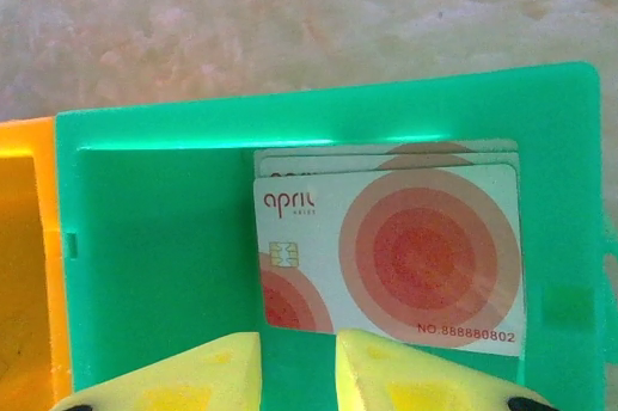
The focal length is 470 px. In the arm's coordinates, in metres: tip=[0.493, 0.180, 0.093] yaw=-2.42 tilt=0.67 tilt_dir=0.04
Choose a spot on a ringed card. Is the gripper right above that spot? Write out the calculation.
Ringed card: at (395, 253)
Where the gripper would land: (399, 281)
Gap right in the image ≈ -0.001 m
Gap up in the image ≈ 0.008 m
Image right, in the arm's axes = (cos(yaw), sin(yaw)) = (cos(-2.42), sin(-2.42)) = (-0.751, -0.661)
Image up, in the arm's axes = (-sin(yaw), cos(yaw)) = (0.661, -0.751)
Move = gap right × image right + gap up × image up = -0.001 × (-0.751, -0.661) + 0.008 × (0.661, -0.751) = (0.006, -0.005) m
New position = tip + move = (0.493, 0.180) + (0.006, -0.005) = (0.499, 0.175) m
Distance to move = √(0.006² + (-0.005)²) = 0.008 m
Lined up (within 0.02 m)? 0.008 < 0.02, so yes
